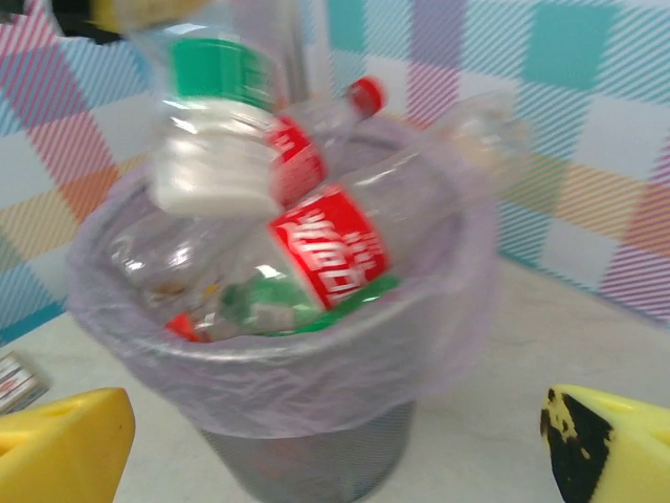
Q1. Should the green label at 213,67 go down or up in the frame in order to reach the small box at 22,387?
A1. down

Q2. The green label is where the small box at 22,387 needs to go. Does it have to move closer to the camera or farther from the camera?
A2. closer

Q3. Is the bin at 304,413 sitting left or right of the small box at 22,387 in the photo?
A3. right

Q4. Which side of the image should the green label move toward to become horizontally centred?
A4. right

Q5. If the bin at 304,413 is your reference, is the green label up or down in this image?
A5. up

